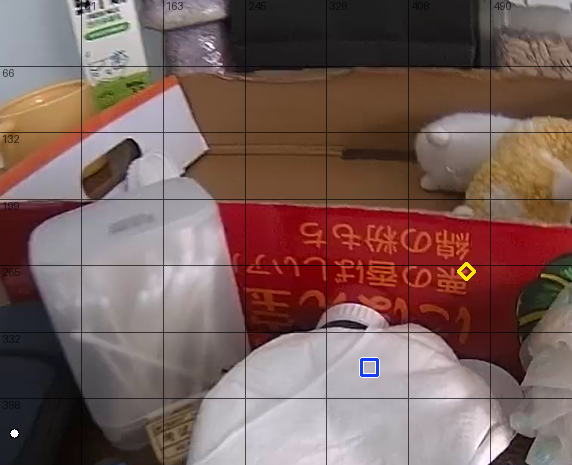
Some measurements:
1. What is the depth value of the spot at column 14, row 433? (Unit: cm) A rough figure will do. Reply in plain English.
I'd estimate 15cm.
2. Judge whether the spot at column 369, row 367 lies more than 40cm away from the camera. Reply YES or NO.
NO.
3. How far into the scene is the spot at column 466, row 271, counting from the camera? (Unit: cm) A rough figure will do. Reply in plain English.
I'd estimate 18cm.
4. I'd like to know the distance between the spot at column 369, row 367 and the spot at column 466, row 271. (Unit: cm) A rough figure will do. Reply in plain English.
5cm
